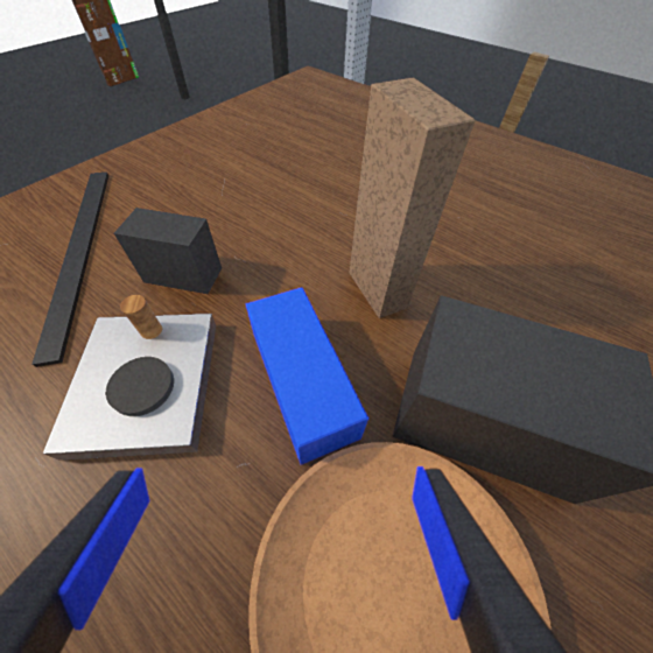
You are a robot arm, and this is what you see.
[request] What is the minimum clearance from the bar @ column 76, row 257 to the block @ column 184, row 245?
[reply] 2.4 in
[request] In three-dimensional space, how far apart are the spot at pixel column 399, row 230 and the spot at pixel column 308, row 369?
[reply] 4.7 in
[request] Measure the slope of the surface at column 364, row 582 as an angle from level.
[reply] 0 deg
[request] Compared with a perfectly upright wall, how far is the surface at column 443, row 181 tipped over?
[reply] 0 deg
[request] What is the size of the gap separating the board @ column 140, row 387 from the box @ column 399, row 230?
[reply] 5.7 in
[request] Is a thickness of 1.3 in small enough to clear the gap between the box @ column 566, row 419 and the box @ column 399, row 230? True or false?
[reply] true
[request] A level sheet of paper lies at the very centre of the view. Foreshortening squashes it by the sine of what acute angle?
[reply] 55 deg
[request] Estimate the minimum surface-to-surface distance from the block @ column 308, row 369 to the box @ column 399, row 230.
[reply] 2.6 in
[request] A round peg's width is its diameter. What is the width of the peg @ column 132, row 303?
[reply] 0.7 in
